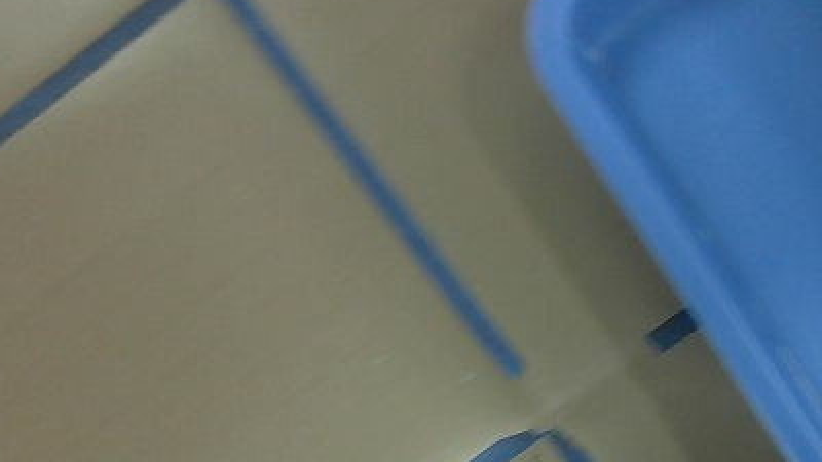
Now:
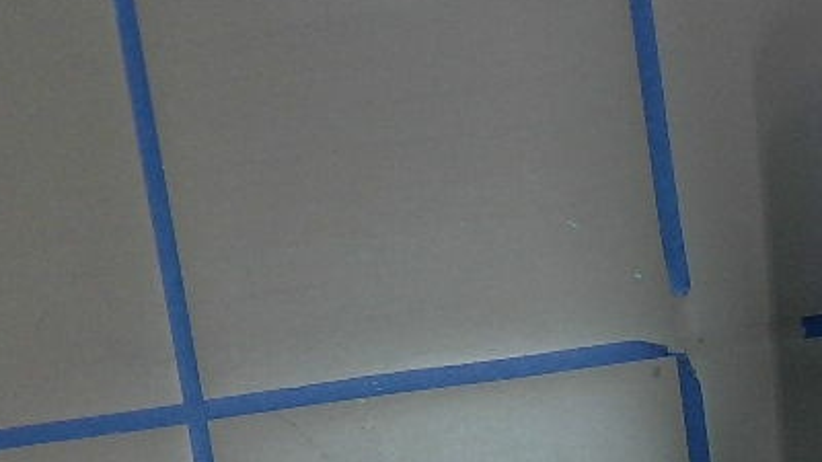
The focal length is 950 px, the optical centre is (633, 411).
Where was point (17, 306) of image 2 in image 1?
out of view
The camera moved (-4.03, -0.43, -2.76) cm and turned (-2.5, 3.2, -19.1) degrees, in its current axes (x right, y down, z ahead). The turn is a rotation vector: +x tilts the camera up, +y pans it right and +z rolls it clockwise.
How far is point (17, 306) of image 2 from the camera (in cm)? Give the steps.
Match in image 1: out of view, so can't triangulate
Depth: about 46.5 cm
